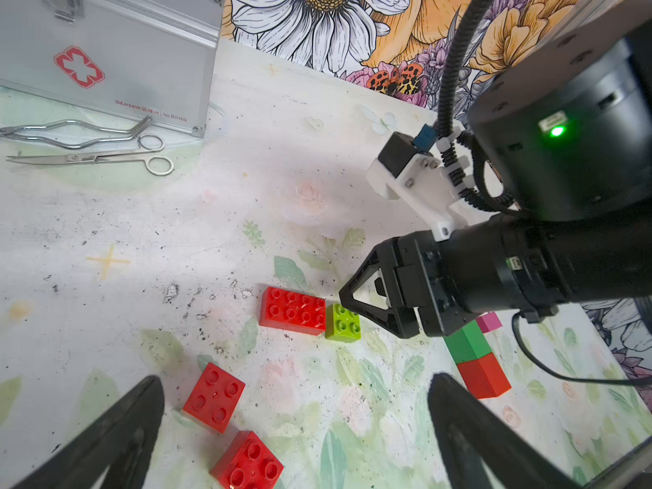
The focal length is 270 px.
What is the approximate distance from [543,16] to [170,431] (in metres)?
0.960

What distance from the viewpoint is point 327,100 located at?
0.533m

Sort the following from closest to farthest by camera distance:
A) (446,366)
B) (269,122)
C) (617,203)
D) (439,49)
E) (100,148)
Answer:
(617,203) → (100,148) → (446,366) → (269,122) → (439,49)

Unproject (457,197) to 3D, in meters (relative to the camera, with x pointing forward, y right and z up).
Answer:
(0.213, 0.096, 0.033)

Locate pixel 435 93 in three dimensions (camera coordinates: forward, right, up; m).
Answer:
(0.759, 0.290, 0.380)

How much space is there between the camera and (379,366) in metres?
0.308

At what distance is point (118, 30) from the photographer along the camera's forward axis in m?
0.226

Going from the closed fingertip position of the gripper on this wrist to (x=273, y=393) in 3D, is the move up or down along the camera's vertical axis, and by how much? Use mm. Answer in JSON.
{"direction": "down", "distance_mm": 75}

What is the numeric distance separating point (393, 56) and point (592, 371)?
0.670 m

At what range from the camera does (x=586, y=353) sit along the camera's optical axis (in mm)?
514

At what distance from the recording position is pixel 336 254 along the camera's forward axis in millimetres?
357

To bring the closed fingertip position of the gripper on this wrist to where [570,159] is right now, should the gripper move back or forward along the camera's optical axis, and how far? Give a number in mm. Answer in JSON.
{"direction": "forward", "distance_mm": 22}

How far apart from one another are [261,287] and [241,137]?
21.4cm

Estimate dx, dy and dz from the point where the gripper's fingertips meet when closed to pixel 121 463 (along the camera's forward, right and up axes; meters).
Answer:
(-0.021, -0.050, -0.011)

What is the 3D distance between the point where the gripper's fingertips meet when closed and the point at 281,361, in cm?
17.6

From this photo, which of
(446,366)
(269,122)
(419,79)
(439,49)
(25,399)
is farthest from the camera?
(419,79)

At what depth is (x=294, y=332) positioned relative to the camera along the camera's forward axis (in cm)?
27.9

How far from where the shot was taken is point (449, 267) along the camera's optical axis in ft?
0.649

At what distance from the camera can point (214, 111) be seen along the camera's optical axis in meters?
0.377

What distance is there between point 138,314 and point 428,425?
30.1 cm

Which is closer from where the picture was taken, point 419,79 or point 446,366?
point 446,366

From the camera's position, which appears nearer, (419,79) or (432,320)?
(432,320)

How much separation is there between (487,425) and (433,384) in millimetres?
26

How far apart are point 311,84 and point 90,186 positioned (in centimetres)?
43.0

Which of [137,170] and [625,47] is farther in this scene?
[137,170]

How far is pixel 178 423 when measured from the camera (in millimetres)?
201

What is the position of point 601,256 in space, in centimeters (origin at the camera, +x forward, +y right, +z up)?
(14.5, 13.1, -0.5)
